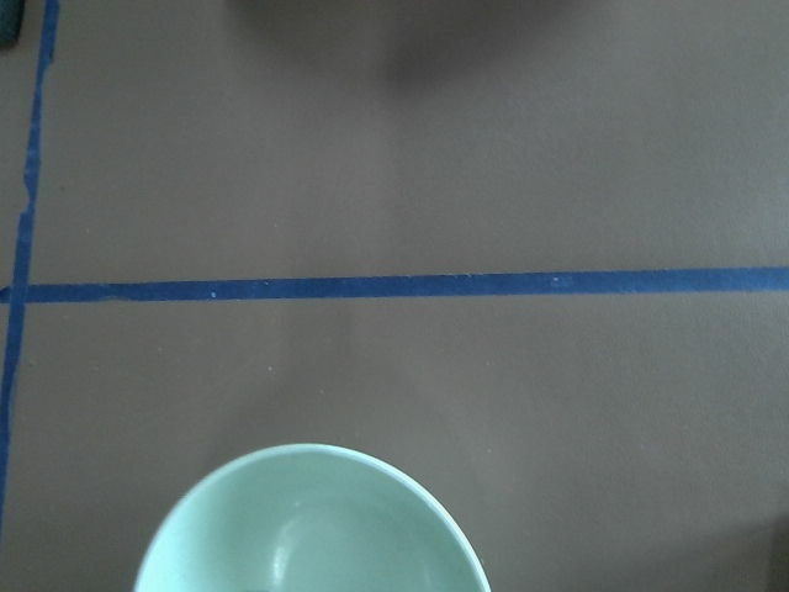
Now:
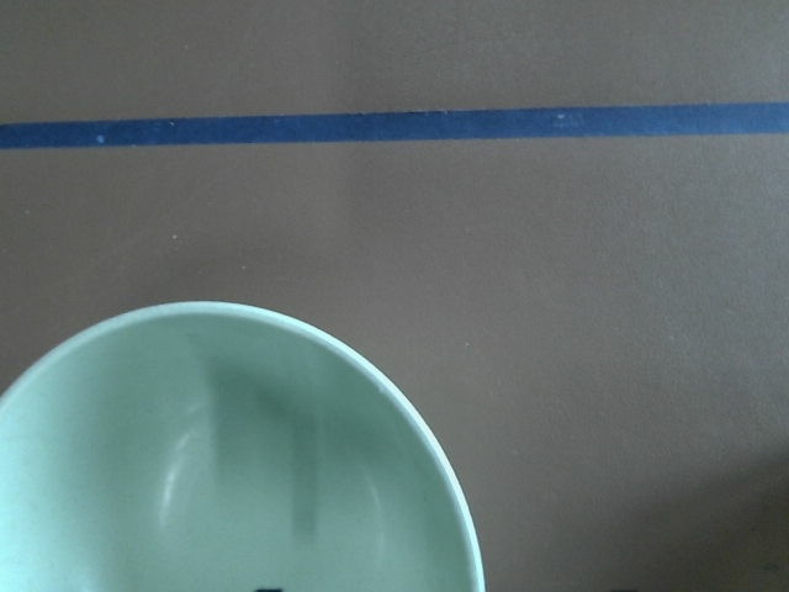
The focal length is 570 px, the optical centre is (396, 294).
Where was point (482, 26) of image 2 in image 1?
[495, 209]
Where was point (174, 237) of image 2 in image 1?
[270, 368]
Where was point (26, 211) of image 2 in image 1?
[159, 348]
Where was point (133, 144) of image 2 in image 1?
[238, 298]
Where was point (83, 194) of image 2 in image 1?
[201, 335]
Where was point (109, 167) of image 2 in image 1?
[220, 315]
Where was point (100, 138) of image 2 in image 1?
[213, 294]
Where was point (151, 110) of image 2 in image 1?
[250, 272]
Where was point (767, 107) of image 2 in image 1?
[710, 272]
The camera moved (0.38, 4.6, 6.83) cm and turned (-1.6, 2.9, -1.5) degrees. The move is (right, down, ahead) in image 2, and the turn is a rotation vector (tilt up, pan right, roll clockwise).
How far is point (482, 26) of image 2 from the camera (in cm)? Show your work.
Match in image 1: (495, 209)
Lens distortion: small
Without the rotation = (495, 209) rotated by (1.6, -2.9, 1.5) degrees = (468, 196)
Parallax in y = 196 - 26 = 170 px
Pixels from centre = 196 - 294 = -98 px
Depth = (focal length × move down - pixels from centre × move ahead) / parallax = (570 × 4.6 - (-98) × 6.83) / 170 = (2622 - (-669.34)) / 170 = 3291.34 / 170 = 19.4 cm
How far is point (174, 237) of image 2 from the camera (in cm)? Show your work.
Match in image 1: (270, 368)
Lens distortion: small
Without the rotation = (270, 368) rotated by (1.6, -2.9, 1.5) degrees = (238, 349)
Parallax in y = 349 - 237 = 112 px
Pixels from centre = 349 - 294 = 55 px
Depth = (focal length × move down - pixels from centre × move ahead) / parallax = (570 × 4.6 - 55 × 6.83) / 112 = (2622 - 375.65) / 112 = 2246.35 / 112 = 20.1 cm
